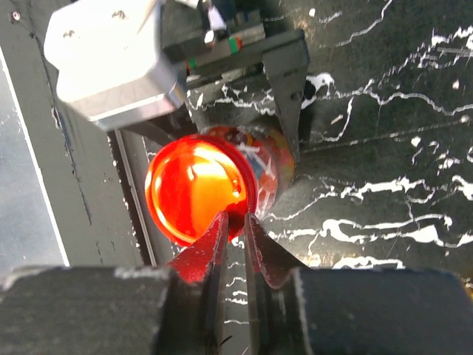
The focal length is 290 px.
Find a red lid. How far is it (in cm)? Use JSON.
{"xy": [199, 177], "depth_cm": 16.2}
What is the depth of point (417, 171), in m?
0.24
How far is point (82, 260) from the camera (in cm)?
37.7
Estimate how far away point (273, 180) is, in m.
0.20
